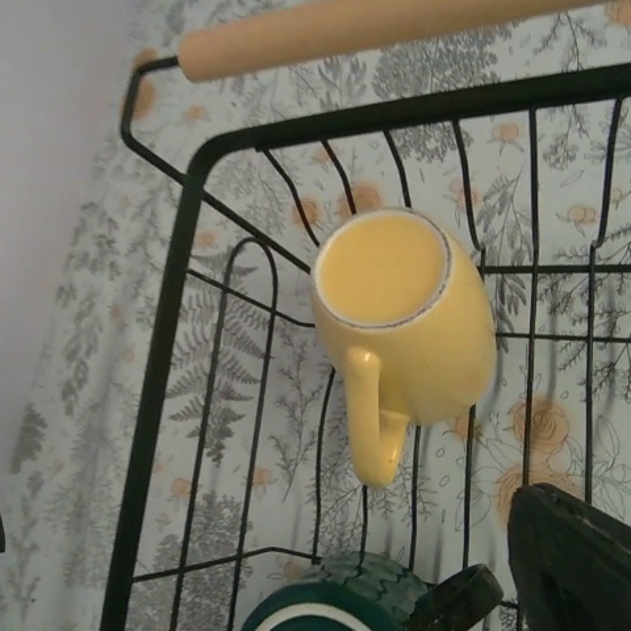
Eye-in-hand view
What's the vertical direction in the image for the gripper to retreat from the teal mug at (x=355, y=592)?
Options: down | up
up

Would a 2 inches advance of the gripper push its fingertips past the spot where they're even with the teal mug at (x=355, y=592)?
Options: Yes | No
No

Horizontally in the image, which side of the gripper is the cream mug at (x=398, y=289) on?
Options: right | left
right

